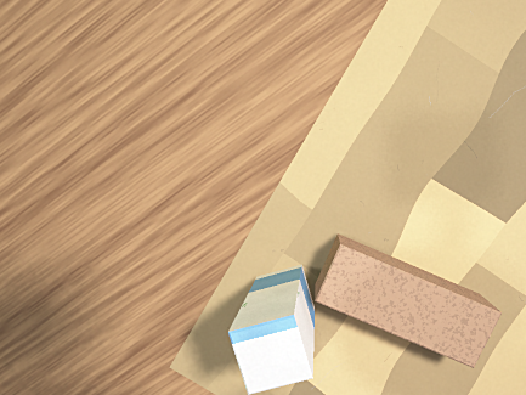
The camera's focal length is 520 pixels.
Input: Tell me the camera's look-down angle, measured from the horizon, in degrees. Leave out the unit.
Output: 83
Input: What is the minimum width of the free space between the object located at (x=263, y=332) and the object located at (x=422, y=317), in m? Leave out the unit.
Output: 0.004
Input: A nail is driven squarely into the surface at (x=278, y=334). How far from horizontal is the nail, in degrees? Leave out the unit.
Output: 90
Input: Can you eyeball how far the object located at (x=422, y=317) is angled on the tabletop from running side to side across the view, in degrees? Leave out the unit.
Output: 22
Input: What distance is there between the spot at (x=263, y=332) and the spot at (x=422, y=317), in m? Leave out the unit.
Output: 0.093
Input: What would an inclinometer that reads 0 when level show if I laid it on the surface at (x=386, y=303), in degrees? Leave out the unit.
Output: 0
